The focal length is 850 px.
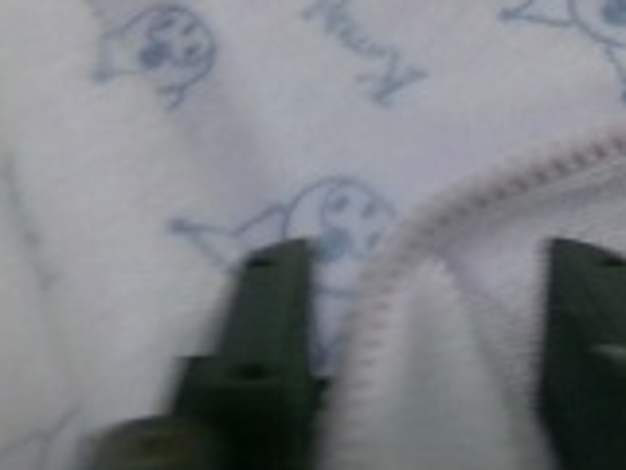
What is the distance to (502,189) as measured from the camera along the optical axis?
4.55 inches

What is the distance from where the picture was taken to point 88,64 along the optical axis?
0.540 ft

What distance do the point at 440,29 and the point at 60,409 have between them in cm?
8.9

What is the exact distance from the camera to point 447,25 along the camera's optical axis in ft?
0.492

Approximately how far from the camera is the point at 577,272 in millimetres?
90

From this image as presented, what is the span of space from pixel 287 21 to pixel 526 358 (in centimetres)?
8.6

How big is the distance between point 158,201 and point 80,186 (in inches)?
0.54

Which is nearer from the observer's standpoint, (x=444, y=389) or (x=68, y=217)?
(x=444, y=389)

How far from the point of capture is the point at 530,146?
0.123 meters

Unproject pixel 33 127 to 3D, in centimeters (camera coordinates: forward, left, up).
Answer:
(15.3, 4.9, 1.9)

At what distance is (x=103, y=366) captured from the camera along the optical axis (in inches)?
4.78

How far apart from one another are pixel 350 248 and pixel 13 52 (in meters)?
0.085

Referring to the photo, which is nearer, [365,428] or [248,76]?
[365,428]

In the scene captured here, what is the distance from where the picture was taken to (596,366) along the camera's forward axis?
7.8 cm

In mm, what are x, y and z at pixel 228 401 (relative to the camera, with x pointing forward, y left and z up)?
(75, 7, -15)

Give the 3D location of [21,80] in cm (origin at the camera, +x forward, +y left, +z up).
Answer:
(16.4, 5.5, 2.9)

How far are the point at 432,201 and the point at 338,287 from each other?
1.8 centimetres

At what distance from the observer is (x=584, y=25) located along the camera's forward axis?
14.0 cm

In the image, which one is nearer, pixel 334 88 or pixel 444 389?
pixel 444 389

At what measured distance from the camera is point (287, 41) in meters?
0.157
